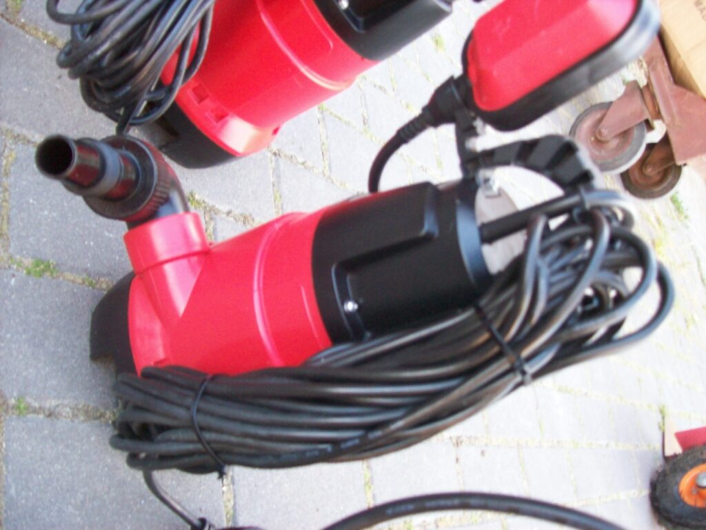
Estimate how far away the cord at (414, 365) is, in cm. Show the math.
Edge pixels: (132, 464), (653, 252)
Physical size ≈ 36.7 cm
Apparent size = √((653 - 132)² + (464 - 252)²) = 562 px
Focal length ≈ 730 px
Depth = focal length · physical size / apparent size = 730 · 36.7 / 562 = 47.7 cm
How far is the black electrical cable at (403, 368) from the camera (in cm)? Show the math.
Edge pixels: (126, 464), (652, 250)
Physical size ≈ 37.0 cm
Apparent size = √((652 - 126)² + (464 - 250)²) = 568 px
Depth = focal length · physical size / apparent size = 730 · 37.0 / 568 = 47.6 cm
